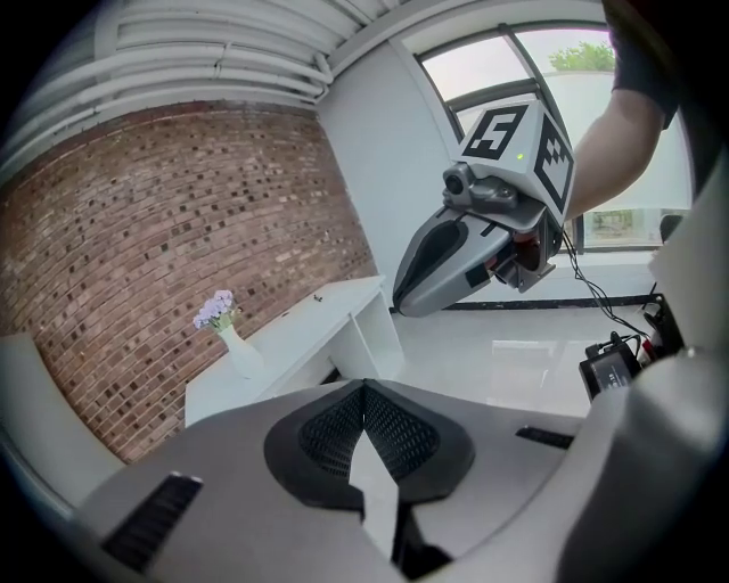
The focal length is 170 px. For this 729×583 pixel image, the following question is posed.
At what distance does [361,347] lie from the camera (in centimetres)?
101.3

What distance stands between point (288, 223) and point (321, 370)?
3.922 feet

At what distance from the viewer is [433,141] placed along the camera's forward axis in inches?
43.24

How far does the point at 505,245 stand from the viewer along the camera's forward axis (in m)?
0.099

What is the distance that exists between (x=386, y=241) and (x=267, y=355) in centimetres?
154.2

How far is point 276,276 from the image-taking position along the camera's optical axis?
3.763ft

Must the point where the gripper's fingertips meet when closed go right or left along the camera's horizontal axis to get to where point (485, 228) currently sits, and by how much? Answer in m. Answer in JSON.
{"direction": "right", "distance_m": 0.084}

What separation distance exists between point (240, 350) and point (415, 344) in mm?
1332

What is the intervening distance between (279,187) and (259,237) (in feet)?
1.519

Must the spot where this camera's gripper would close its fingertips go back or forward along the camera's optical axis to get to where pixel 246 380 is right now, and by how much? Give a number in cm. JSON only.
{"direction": "forward", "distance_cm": 43.4}

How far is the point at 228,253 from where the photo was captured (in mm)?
901

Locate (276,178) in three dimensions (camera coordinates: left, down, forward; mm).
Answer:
(700, -905, 1127)

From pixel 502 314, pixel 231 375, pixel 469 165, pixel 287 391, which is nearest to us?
pixel 469 165

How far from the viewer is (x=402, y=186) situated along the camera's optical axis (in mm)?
1427

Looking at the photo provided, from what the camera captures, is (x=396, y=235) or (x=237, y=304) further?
(x=396, y=235)

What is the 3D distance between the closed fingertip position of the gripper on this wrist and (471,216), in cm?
14.6

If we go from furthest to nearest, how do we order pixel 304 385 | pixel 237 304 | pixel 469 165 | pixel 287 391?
pixel 304 385
pixel 287 391
pixel 237 304
pixel 469 165

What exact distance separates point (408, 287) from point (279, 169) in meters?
1.588

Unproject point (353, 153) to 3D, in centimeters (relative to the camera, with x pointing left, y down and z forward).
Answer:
(11.6, -143.4, 148.6)

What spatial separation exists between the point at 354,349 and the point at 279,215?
1110 mm

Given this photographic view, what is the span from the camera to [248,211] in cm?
99.1

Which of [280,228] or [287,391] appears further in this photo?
[280,228]

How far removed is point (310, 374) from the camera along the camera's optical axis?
1.221m

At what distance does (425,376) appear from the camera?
3.741 ft

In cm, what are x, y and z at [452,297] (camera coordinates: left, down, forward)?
(-6.9, 0.4, 12.7)

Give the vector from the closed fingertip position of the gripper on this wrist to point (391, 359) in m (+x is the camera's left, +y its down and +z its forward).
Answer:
(-0.186, 0.441, 1.113)

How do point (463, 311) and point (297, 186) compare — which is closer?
point (297, 186)
